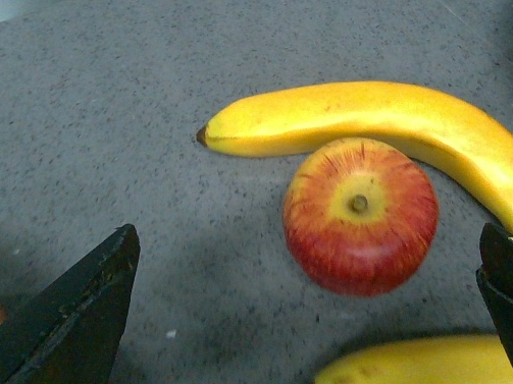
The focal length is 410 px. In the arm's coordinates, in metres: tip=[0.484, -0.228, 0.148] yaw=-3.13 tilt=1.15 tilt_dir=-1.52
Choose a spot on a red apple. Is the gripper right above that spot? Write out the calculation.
Red apple: pixel (361, 213)
Spot straight below the gripper: (294, 329)
Offset right in the picture ~ 0.027 m
Offset up in the picture ~ 0.031 m
Picture right, in the arm's axes = (cos(yaw), sin(yaw)) = (cos(-3.13), sin(-3.13)) = (-1.000, -0.012)
Picture up, in the arm's axes = (-sin(yaw), cos(yaw)) = (0.012, -1.000)
Move = offset right * picture right + offset up * picture up = 0.027 * (-1.000, -0.012) + 0.031 * (0.012, -1.000) = (-0.027, -0.031) m
Target = tip + move = (0.484, -0.228) + (-0.027, -0.031) = (0.457, -0.259) m
Length of the move = sqrt((-0.027)**2 + (-0.031)**2) = 0.041 m
Lined up (within 0.02 m)? 0.041 >= 0.02, so no
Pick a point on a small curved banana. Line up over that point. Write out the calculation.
Small curved banana: pixel (388, 123)
Spot straight below the gripper: (294, 329)
Offset right in the picture ~ 0.052 m
Offset up in the picture ~ 0.094 m
Picture right, in the arm's axes = (cos(yaw), sin(yaw)) = (cos(-3.13), sin(-3.13)) = (-1.000, -0.012)
Picture up, in the arm's axes = (-sin(yaw), cos(yaw)) = (0.012, -1.000)
Move = offset right * picture right + offset up * picture up = 0.052 * (-1.000, -0.012) + 0.094 * (0.012, -1.000) = (-0.051, -0.095) m
Target = tip + move = (0.484, -0.228) + (-0.051, -0.095) = (0.433, -0.323) m
Length of the move = sqrt((-0.051)**2 + (-0.095)**2) = 0.108 m
Lined up before the move (within 0.02 m)? 0.108 >= 0.02, so no
